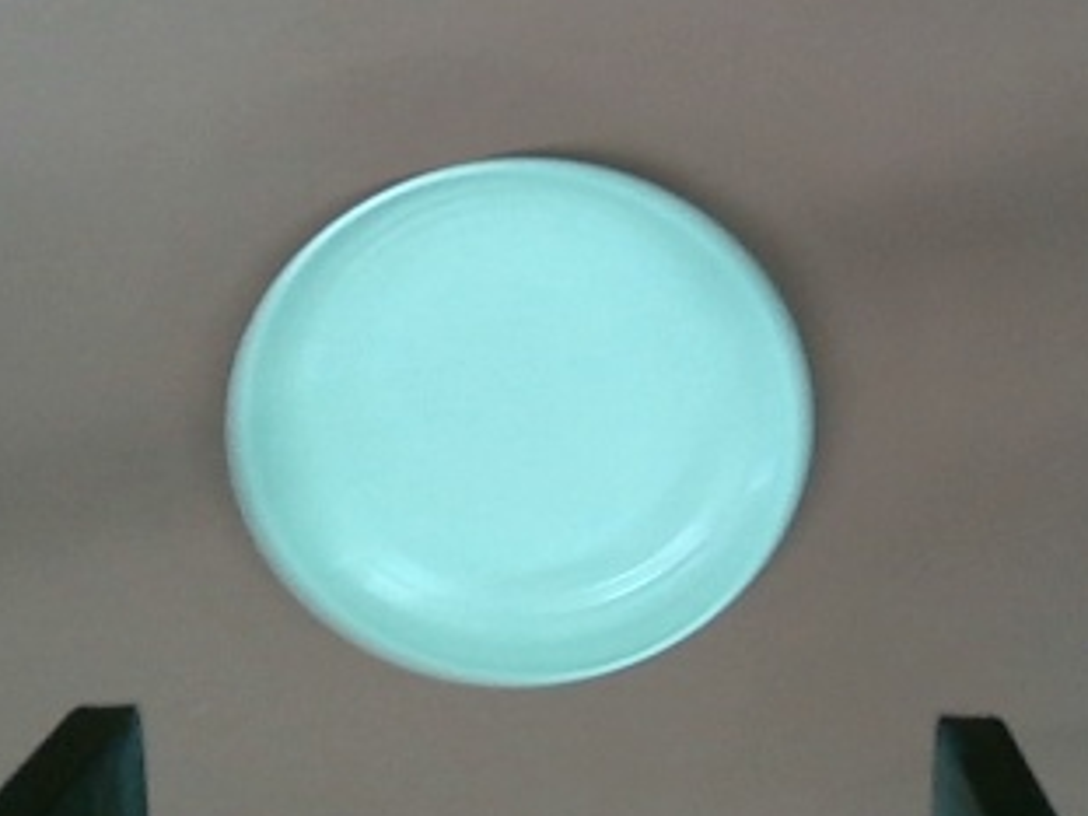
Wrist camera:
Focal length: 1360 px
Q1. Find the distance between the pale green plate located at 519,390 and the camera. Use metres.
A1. From where the picture was taken, the pale green plate located at 519,390 is about 0.486 m away.

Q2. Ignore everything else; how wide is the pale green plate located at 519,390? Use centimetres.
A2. The pale green plate located at 519,390 is approximately 20.0 cm in width.

